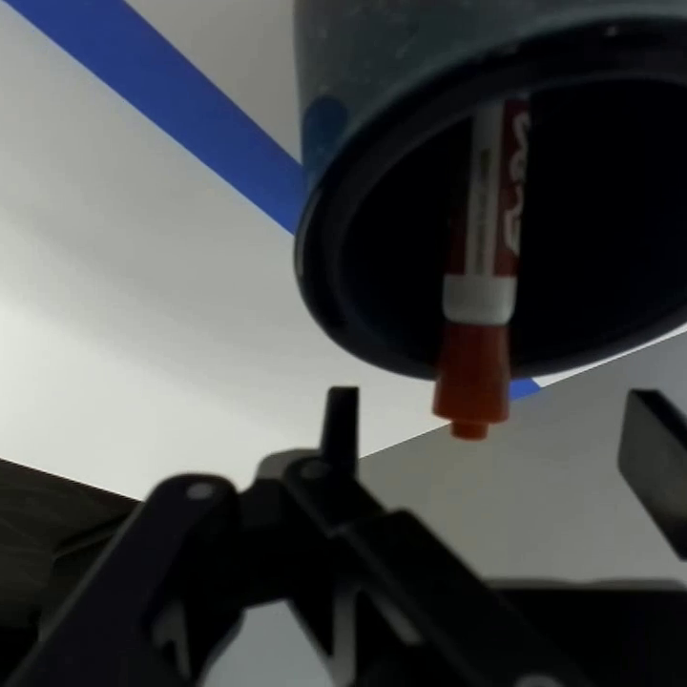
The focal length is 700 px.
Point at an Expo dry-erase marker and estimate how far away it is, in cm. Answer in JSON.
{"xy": [483, 238], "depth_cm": 15.7}
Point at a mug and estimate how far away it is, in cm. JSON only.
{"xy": [404, 57], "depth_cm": 11.9}
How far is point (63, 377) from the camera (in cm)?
31.8
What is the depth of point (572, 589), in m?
0.097
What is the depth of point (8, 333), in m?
0.288
